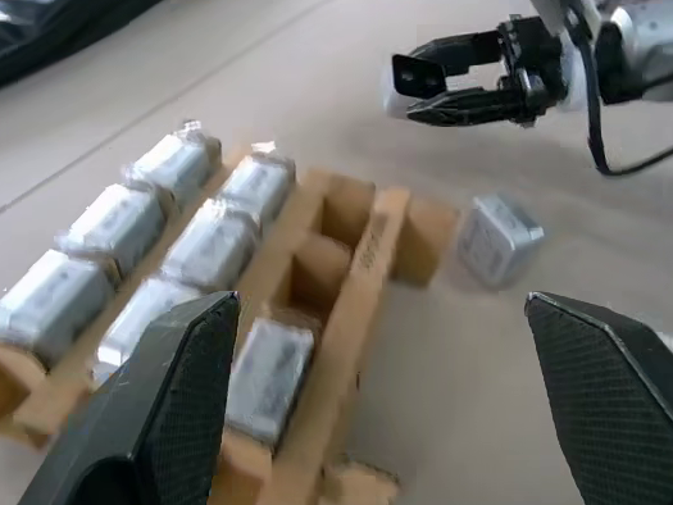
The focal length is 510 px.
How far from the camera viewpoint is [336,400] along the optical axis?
18.0cm

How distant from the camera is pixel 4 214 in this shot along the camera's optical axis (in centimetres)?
26.6

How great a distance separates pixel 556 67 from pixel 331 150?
0.154 meters

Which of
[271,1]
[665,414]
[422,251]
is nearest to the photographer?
[665,414]

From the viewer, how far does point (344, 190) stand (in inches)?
10.47

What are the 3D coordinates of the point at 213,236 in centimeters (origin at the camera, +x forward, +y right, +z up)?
(21.9, -5.3, 0.7)

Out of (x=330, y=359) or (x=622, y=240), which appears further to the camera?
(x=622, y=240)

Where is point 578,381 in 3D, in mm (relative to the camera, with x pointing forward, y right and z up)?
(82, 40, -21)

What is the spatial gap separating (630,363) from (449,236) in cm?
19.4

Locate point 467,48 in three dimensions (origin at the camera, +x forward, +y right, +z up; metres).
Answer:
(0.349, 0.089, 0.140)

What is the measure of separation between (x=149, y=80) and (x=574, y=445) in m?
0.394

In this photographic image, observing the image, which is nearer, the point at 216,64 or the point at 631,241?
the point at 631,241

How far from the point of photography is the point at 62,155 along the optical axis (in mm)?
309

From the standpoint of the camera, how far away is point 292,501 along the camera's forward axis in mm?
156

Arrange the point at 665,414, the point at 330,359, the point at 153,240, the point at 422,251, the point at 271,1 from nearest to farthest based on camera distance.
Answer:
1. the point at 665,414
2. the point at 330,359
3. the point at 153,240
4. the point at 422,251
5. the point at 271,1

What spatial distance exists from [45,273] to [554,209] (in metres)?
0.301

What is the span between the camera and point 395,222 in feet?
0.850

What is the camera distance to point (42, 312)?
0.607ft

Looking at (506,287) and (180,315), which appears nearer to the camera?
(180,315)

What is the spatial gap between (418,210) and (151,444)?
217 mm

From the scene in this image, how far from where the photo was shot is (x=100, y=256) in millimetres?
208

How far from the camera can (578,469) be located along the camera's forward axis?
0.279ft

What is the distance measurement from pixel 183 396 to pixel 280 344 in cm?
11.4
